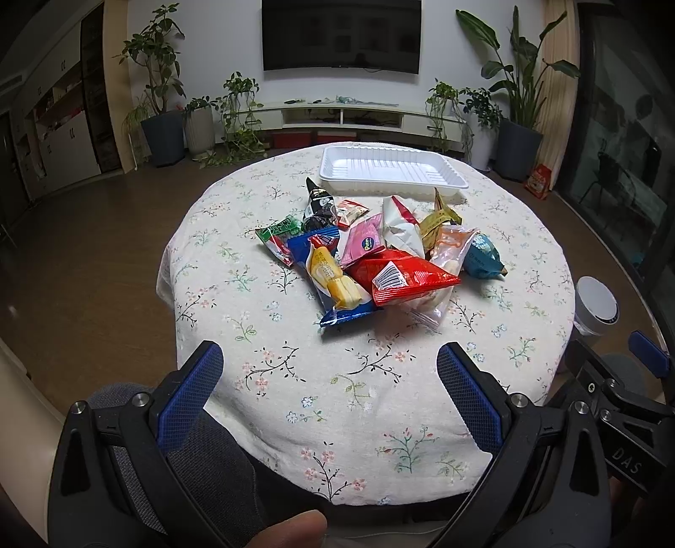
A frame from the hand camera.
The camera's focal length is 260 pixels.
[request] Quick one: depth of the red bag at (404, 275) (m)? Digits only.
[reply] 0.23
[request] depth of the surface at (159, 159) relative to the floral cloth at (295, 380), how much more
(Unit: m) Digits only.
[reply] 2.00
